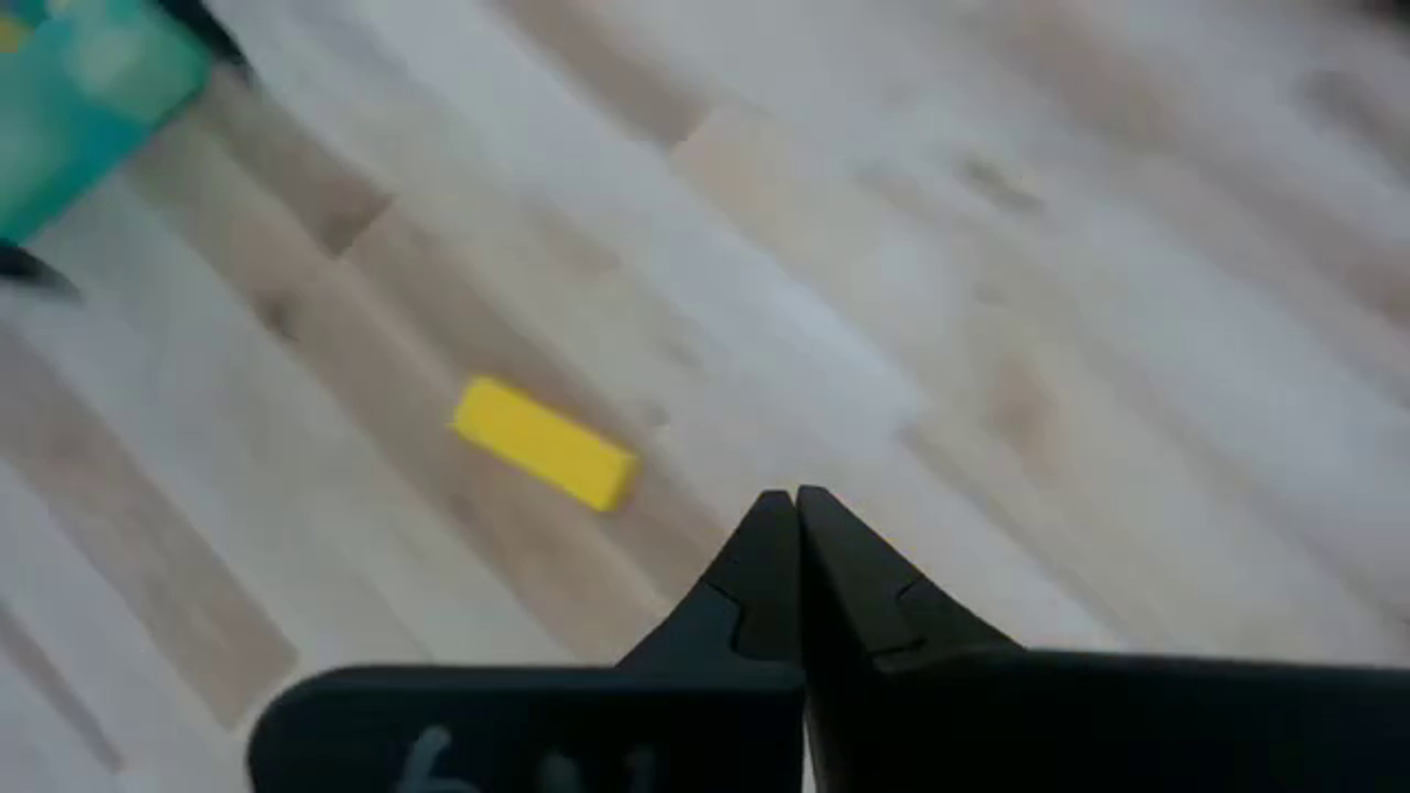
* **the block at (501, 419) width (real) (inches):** 1
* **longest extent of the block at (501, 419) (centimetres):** 8
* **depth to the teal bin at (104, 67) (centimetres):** 31
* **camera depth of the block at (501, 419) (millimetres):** 293
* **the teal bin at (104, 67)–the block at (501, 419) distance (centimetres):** 24
